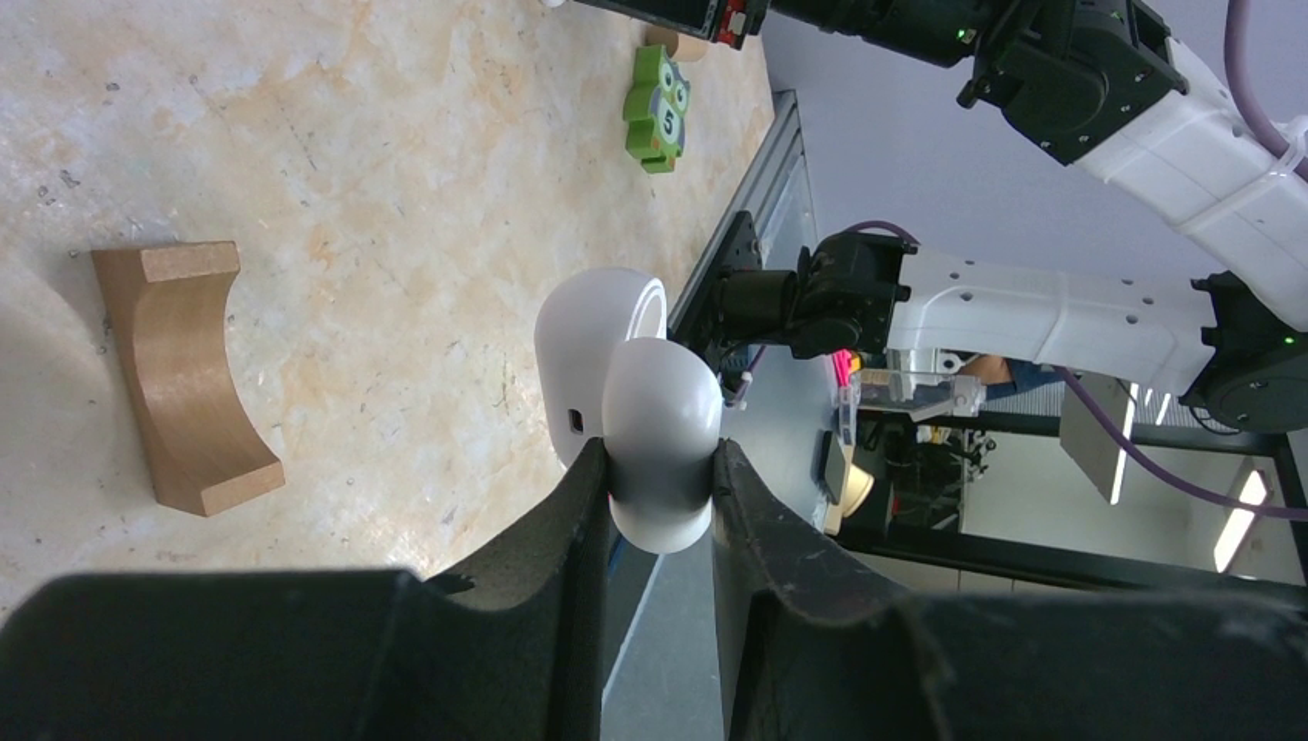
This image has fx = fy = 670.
If y counts upward from the bottom of the image, does max(y of the green owl, y of the curved tan block at pixel 181,371) equal the y of the green owl? Answer: yes
To put a marker next to the curved tan block at pixel 181,371 on the side nearest the green owl, should it go on the left or right of the curved tan block at pixel 181,371 in the photo? Answer: right
If a robot misplaced the green owl onto the curved tan block at pixel 181,371's location, which direction in the image fixes it, left or right? Answer: right
Cropping away the upper part of the picture bit by bit, which of the curved tan block at pixel 181,371 or the green owl is the last to remain? Answer: the curved tan block
